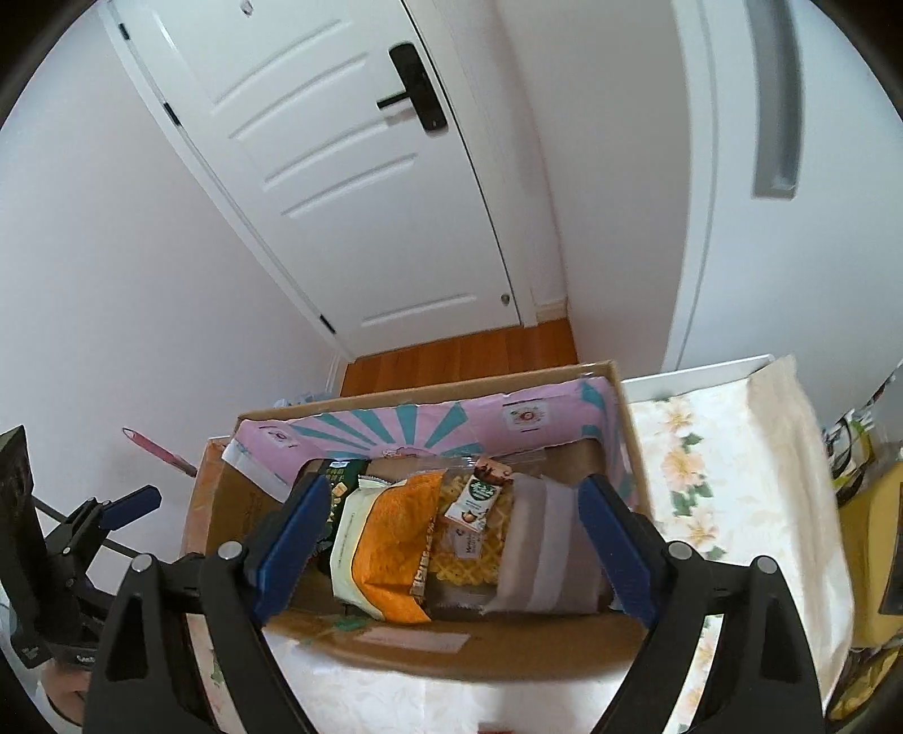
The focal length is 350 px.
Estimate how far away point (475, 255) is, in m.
1.09
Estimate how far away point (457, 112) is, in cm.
68.1
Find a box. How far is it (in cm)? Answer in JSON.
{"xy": [543, 648], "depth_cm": 13.8}
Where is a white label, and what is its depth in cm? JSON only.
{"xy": [421, 641], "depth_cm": 16.4}
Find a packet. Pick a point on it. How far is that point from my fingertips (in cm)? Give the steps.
Where the fingertips would meet: at (455, 481), depth ≈ 12.9 cm
Packet: at (468, 511), depth ≈ 23.3 cm
Ahead = object depth − fingertip depth = 23.3 − 12.9 = 10.4 cm
Right of the fingertips ≈ 1.0 cm
Down from the fingertips ≈ 5.2 cm
Distance = √(ahead² + right² + down²) = √(10.4² + 1.0² + 5.2²) = 11.7 cm
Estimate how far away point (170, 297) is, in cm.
70.7
